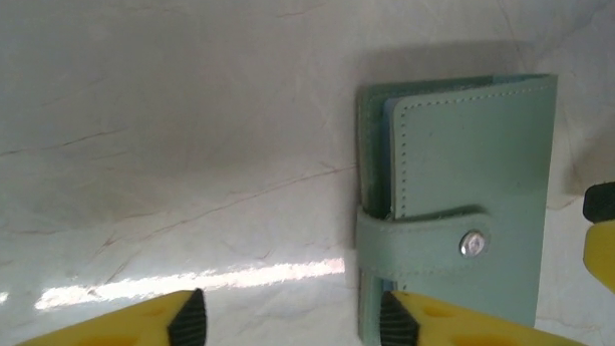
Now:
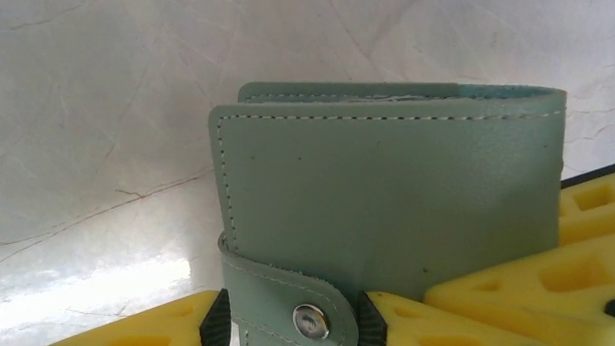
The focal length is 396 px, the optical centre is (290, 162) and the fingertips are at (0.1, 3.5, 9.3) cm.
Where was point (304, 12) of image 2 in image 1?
[486, 29]
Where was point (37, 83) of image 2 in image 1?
[284, 62]
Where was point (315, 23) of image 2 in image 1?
[493, 39]
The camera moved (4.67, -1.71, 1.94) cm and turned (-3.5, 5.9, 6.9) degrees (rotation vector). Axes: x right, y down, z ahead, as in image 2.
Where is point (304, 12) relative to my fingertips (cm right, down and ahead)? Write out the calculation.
In image 1: (486, 29)
Lens distortion: small
Corrected for the turn = (486, 29) rotated by (3.5, -5.9, -6.9) degrees = (423, -12)
Parallax in x = 423 - 304 = 119 px
Pixels from centre = 423 - 290 = 133 px
Depth = (focal length × move right - pixels from centre × move ahead) / parallax = (396 × 4.67 - 133 × 1.94) / 119 = (1849.32 - 258.02) / 119 = 1591.3 / 119 = 13.4 cm
Right of the camera = (x - centre x) × depth / focal length = (304 - 290) × 13.4 / 396 = 0.5 cm
Down from the camera = (y - centre y) × depth / focal length = (12 - 162) × 13.4 / 396 = -5.1 cm
Offset = (right, down, depth) - fingertips = (0.5, -5.1, 13.4) - (0.1, 3.5, 9.3) = (0.4, -8.6, 4.1) cm
Between the fingers? no
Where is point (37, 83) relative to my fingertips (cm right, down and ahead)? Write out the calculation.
In image 1: (284, 62)
Lens distortion: small
Corrected for the turn = (284, 62) rotated by (3.5, -5.9, -6.9) degrees = (229, 39)
Parallax in x = 229 - 37 = 192 px
Pixels from centre = 229 - 290 = -61 px
Depth = (focal length × move right - pixels from centre × move ahead) / parallax = (396 × 4.67 - (-61) × 1.94) / 192 = (1849.32 - (-118.34)) / 192 = 1967.66 / 192 = 10.2 cm
Right of the camera = (x - centre x) × depth / focal length = (37 - 290) × 10.2 / 396 = -6.5 cm
Down from the camera = (y - centre y) × depth / focal length = (83 - 162) × 10.2 / 396 = -2.0 cm
Offset = (right, down, depth) - fingertips = (-6.5, -2.0, 10.2) - (0.1, 3.5, 9.3) = (-6.6, -5.5, 0.9) cm
Between the fingers? no
